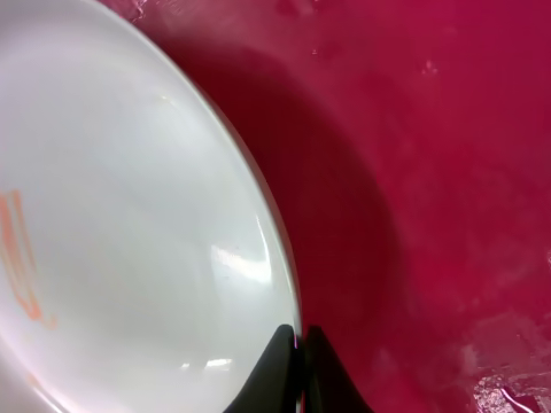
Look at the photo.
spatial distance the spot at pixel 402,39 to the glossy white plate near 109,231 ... 0.116 m.
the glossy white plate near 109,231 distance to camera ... 0.137 m.
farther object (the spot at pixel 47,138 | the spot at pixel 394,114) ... The spot at pixel 47,138.
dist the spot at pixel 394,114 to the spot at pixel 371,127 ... 0.008 m.
